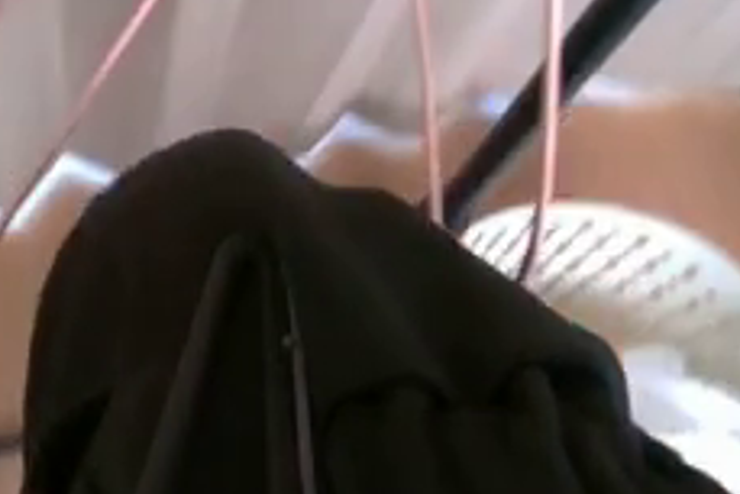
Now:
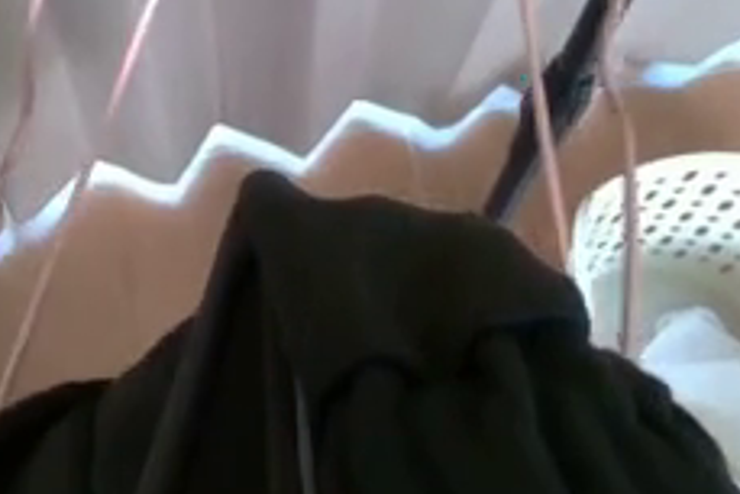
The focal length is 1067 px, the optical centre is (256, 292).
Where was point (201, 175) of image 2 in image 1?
[44, 203]
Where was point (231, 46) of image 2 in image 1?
[79, 86]
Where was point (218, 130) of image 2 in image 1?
[63, 156]
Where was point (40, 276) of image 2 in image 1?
out of view
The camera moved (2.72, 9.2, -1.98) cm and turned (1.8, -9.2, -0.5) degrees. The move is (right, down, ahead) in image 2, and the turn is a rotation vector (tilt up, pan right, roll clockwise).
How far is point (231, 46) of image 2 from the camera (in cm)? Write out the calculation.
In image 1: (79, 86)
Lens distortion: small
Without the rotation = (79, 86) rotated by (-1.8, 9.2, 0.5) degrees = (254, 122)
Disparity in y = 122 - 46 = 76 px
Pixels from centre = 122 - 292 = -170 px
Depth = (focal length * move down - pixels from centre * move ahead) / disparity = (1067 * 9.2 - (-170) * (-1.98)) / 76 = (9816.4 - 336.6) / 76 = 9479.8 / 76 = 124.7 cm
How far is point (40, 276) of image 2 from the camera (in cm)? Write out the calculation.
In image 1: out of view, so can't triangulate
Depth by eye: about 140.2 cm
